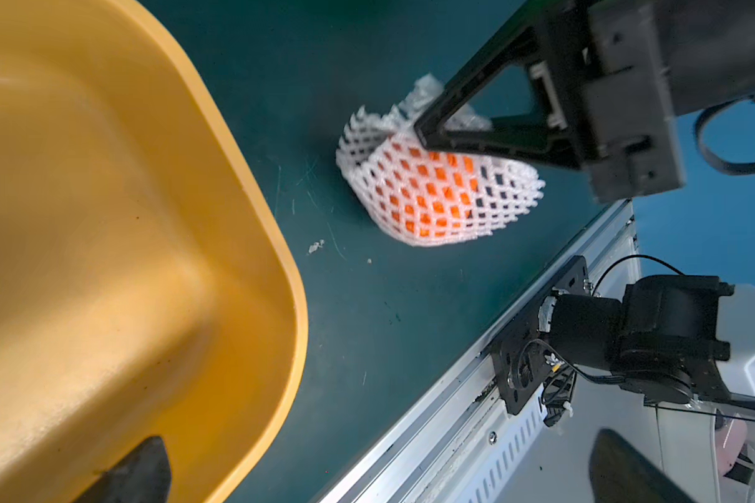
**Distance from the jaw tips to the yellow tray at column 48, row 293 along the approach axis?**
6.2 cm

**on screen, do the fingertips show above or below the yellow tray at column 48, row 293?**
below

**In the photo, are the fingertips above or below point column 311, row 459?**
above

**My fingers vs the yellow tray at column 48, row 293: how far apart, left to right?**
12.4 cm to the left

